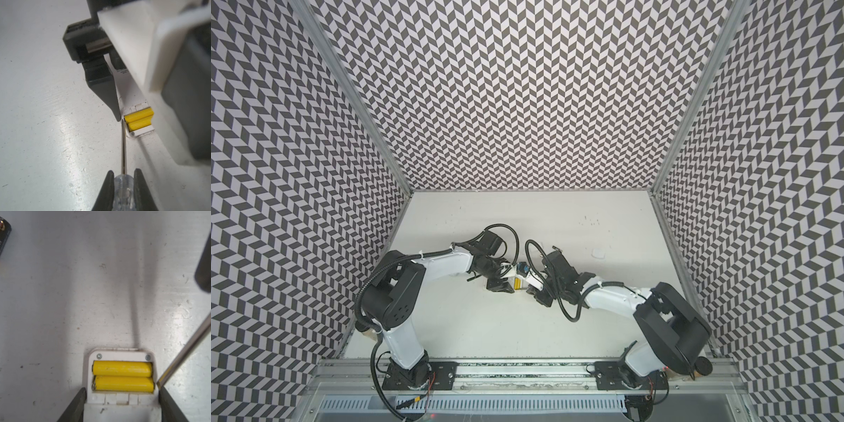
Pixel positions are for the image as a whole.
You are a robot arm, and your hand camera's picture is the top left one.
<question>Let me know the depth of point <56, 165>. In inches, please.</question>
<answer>About 6.2 in.</answer>
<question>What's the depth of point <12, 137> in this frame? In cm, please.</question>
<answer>I'd estimate 18.1 cm.</answer>
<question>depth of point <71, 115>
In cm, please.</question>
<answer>Approximately 17.7 cm.</answer>
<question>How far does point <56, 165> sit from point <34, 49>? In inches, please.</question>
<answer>It's about 7.6 in.</answer>
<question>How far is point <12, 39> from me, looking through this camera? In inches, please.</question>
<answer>I'd estimate 9.9 in.</answer>
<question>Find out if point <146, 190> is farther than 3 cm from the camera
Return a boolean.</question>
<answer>True</answer>
